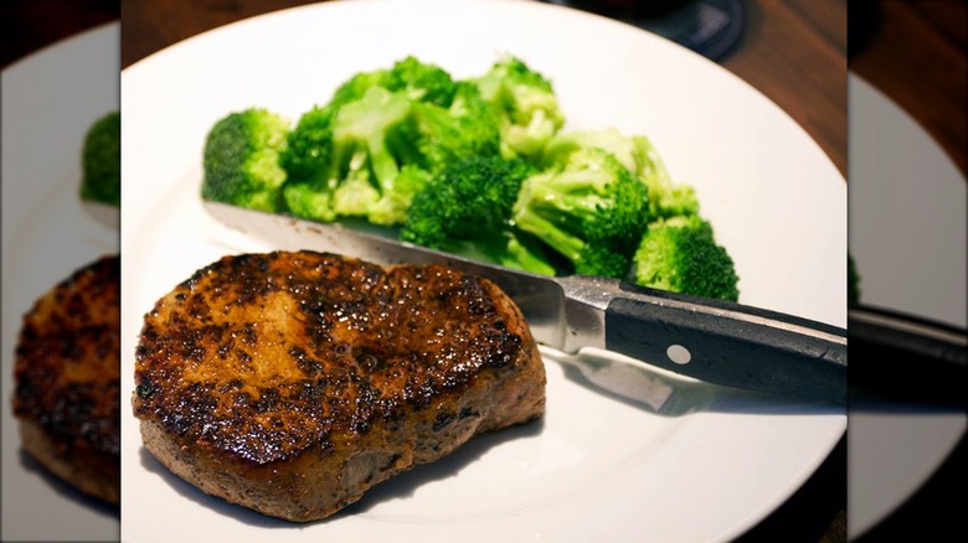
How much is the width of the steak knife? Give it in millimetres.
21 millimeters
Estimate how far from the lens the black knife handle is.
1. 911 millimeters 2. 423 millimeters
2
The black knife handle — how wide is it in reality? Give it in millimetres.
25 millimeters
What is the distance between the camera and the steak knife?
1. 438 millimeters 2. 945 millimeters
1
